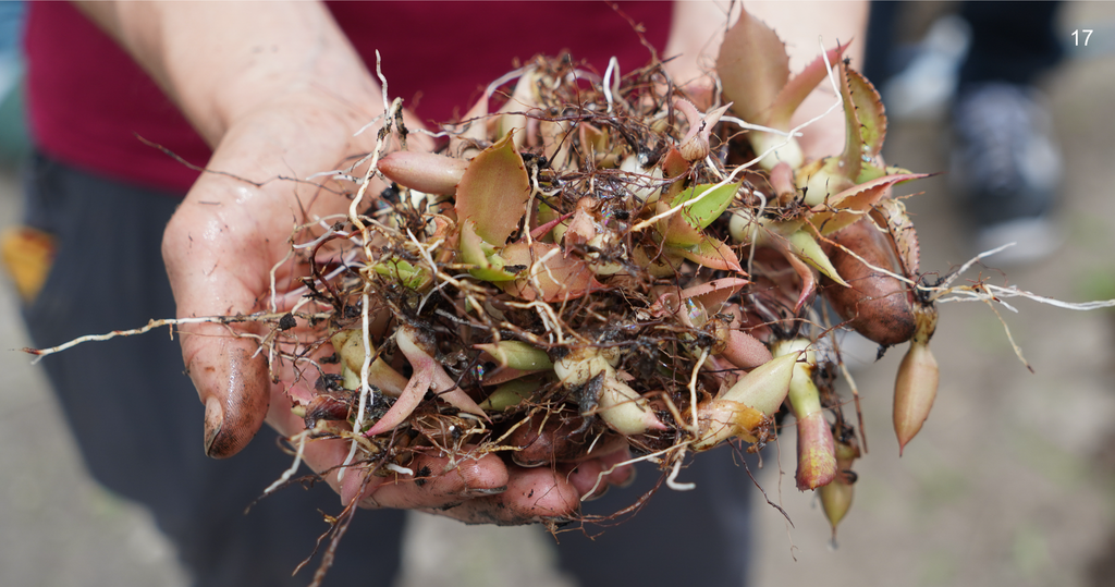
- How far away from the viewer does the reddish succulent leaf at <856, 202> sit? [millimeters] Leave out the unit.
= 292
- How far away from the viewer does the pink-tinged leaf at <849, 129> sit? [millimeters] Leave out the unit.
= 301
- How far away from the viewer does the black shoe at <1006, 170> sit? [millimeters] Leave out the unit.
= 789
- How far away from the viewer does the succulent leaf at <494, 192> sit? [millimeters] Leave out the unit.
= 268
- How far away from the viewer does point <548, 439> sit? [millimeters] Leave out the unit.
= 280
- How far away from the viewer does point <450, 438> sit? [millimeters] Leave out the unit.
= 280
